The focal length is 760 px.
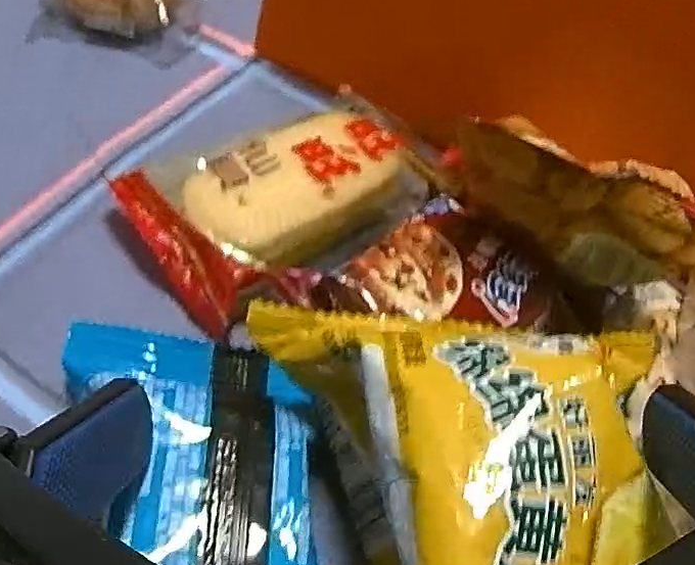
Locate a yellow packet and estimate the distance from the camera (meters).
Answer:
[509,449], 0.132 meters

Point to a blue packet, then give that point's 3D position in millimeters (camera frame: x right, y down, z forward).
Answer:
(212,459), at (-29, 38, 158)

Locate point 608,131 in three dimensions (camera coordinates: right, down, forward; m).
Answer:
(0.091, -0.052, 0.251)

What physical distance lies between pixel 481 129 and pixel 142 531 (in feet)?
0.411

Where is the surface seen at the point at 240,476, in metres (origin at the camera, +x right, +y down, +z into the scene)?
(-0.023, 0.041, 0.157)

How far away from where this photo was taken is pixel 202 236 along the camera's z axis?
0.688ft

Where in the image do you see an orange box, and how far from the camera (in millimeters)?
(552, 11), 233 millimeters

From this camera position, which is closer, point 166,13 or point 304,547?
point 304,547

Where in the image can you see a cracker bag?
(590, 203)

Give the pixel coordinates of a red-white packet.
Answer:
(285,192)

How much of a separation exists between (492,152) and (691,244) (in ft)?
0.205

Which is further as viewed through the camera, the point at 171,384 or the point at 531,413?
the point at 171,384

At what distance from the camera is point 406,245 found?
215 mm

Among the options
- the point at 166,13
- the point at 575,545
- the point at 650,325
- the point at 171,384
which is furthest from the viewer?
the point at 166,13

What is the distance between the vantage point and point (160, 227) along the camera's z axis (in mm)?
211

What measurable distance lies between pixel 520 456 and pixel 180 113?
0.189 metres

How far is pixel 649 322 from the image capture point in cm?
20.7

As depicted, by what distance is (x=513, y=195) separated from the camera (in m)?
0.205

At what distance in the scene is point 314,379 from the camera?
17.1 cm

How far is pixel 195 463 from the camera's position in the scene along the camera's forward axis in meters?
0.156

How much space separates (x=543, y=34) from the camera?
23.9cm

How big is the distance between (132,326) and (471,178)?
0.103 m
